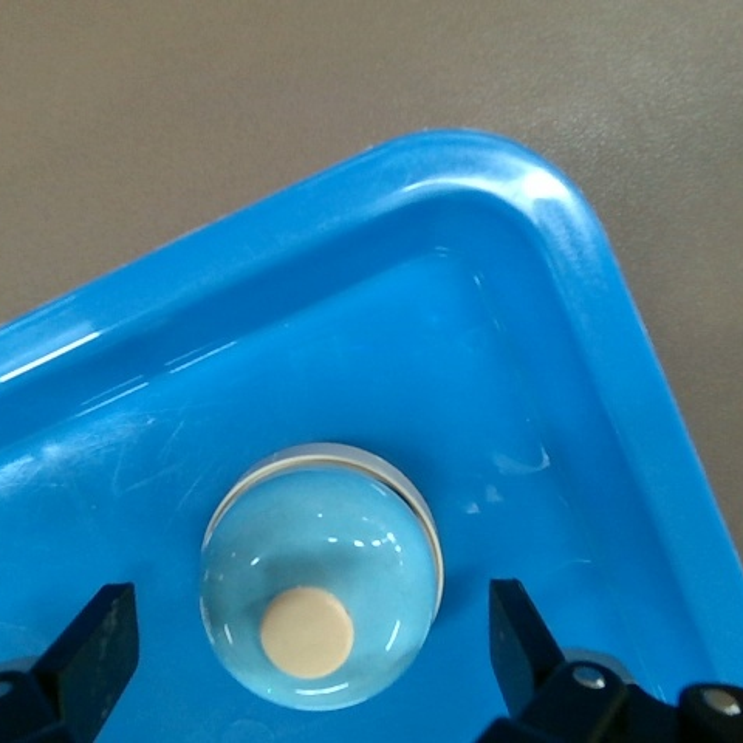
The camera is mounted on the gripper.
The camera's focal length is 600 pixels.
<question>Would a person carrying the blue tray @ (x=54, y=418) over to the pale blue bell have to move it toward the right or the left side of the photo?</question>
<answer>right</answer>
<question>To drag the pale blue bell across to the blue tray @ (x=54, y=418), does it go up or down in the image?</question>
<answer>up</answer>
